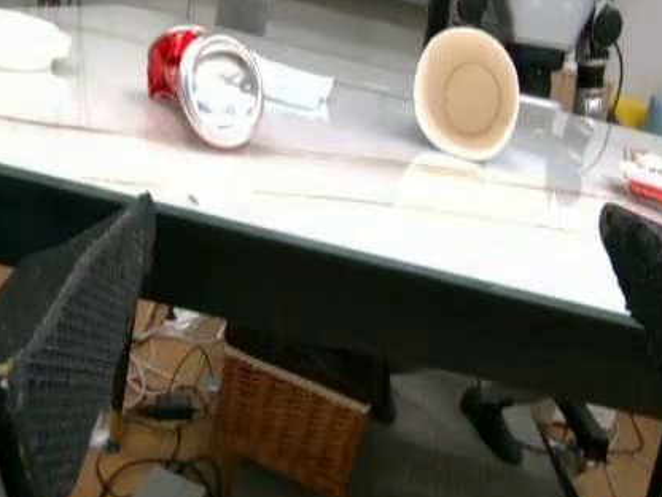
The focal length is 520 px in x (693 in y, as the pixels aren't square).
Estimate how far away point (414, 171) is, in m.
0.391
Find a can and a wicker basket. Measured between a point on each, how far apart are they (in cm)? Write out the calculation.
Can: at (201, 70), depth ≈ 31.9 cm
Wicker basket: at (282, 421), depth ≈ 103.8 cm
Difference in the image plane ≈ 39.5 cm
Depth difference = 103.8 - 31.9 = 71.9 cm
Distance = √(difference in the image plane² + depth difference²) = √(39.5² + 71.9²) = 82.0 cm
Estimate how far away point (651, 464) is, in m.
1.609
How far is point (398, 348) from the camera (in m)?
0.261
